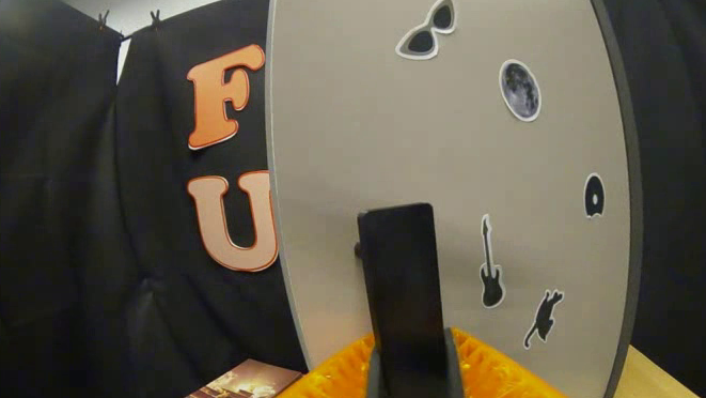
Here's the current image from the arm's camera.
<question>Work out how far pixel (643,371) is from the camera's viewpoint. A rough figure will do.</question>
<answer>40 cm</answer>
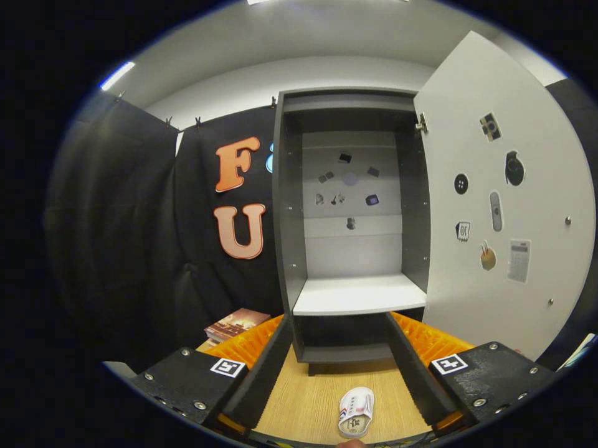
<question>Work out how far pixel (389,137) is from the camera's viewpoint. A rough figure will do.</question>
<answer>64 cm</answer>
